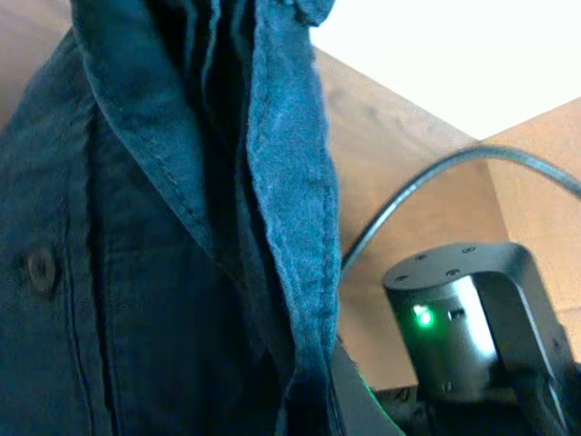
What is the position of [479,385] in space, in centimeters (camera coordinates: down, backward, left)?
(7.2, -16.3, -8.1)

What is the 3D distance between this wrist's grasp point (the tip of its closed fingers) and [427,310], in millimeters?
87

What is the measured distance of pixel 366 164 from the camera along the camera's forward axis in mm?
524

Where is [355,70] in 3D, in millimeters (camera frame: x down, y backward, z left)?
(-217, -576, -96)

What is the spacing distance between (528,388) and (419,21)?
0.488m

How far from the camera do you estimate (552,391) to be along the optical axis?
0.149m

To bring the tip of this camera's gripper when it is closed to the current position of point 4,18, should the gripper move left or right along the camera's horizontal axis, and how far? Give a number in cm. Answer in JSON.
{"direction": "left", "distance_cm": 19.3}

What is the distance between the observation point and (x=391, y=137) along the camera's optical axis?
59.5cm

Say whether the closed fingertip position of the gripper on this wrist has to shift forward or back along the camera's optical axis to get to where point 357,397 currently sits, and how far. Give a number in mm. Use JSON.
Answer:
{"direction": "back", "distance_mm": 29}

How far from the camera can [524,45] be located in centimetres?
58.4

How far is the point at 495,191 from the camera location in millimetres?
858

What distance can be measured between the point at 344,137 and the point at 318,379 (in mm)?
450

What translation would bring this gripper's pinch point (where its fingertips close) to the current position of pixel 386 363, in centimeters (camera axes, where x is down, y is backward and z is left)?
(13.0, -34.1, -10.5)

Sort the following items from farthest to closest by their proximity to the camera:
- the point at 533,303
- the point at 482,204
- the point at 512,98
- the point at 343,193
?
the point at 482,204, the point at 512,98, the point at 343,193, the point at 533,303

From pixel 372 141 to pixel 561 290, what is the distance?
53.0cm

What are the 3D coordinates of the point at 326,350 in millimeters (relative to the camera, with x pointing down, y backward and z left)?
(28, -82, -8)

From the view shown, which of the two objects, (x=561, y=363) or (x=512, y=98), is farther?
(x=512, y=98)

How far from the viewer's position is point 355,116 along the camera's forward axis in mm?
538

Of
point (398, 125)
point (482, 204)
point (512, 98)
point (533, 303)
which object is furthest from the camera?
point (482, 204)

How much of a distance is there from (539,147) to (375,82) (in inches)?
17.25

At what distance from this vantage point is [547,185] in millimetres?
787

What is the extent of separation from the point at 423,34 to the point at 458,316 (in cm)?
49.0

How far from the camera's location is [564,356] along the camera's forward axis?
0.167m

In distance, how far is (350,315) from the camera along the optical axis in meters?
0.418

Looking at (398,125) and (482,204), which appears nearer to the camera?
(398,125)

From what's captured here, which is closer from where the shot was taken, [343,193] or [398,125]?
[343,193]

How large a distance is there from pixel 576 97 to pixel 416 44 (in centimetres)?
44.3
